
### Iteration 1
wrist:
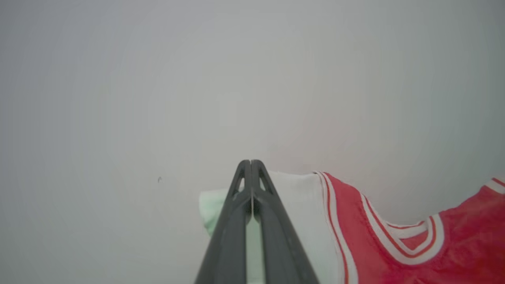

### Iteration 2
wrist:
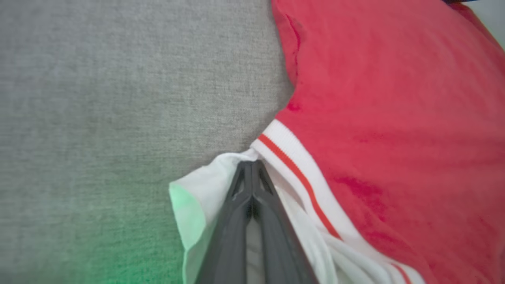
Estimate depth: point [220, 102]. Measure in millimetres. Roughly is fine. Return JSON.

{"answer_mm": 99}

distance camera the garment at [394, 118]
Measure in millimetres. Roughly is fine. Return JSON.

{"answer_mm": 127}

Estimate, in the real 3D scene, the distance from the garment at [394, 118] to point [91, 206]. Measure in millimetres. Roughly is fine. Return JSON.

{"answer_mm": 174}

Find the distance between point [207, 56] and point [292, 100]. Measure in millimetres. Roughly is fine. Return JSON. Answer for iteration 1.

{"answer_mm": 136}

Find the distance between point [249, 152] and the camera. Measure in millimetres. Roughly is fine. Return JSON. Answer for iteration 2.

{"answer_mm": 95}

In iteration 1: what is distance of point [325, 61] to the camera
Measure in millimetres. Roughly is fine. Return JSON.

{"answer_mm": 284}

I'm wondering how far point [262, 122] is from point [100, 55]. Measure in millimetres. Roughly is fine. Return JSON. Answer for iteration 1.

{"answer_mm": 237}

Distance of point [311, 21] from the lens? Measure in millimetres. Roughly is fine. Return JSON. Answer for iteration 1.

{"answer_mm": 276}

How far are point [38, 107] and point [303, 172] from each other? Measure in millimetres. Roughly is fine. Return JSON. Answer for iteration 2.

{"answer_mm": 125}

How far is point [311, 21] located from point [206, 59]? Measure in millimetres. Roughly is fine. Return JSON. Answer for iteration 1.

{"answer_mm": 162}

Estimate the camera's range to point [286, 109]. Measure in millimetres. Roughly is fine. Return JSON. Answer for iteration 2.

{"answer_mm": 108}

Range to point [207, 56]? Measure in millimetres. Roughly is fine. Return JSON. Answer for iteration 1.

{"answer_mm": 269}

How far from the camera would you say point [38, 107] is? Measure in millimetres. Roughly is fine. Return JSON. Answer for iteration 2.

{"answer_mm": 79}

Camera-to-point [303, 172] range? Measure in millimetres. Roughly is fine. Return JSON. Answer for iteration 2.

{"answer_mm": 99}

